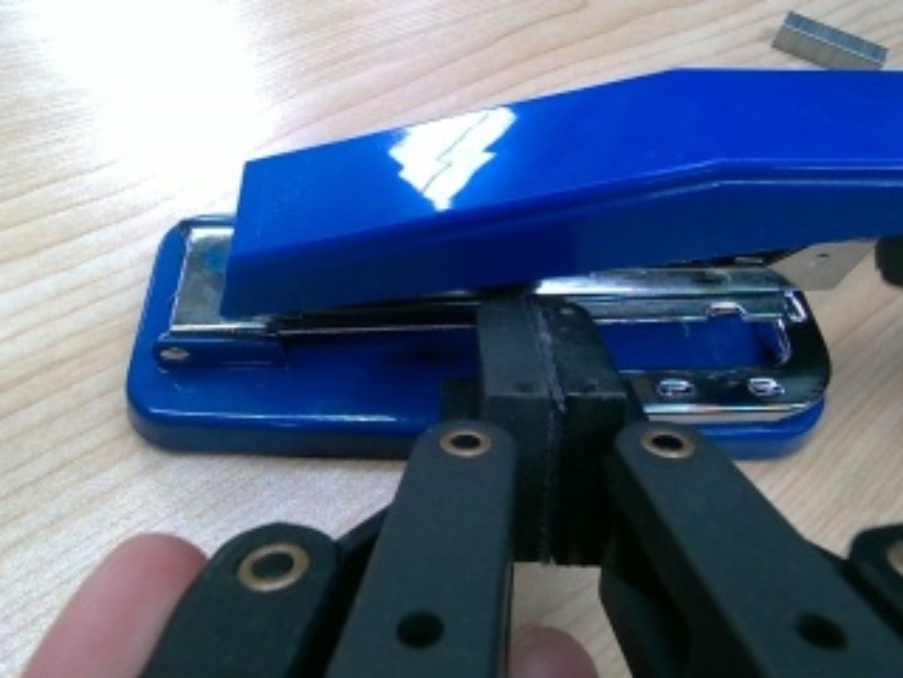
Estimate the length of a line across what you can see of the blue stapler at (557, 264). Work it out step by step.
Actual size ≈ 12.7 cm
Endpoints: (156, 264), (833, 264)
Size in the image = 833 − 156 = 677 px
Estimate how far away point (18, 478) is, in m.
0.10
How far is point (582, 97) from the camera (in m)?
0.10
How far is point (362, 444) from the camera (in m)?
0.11
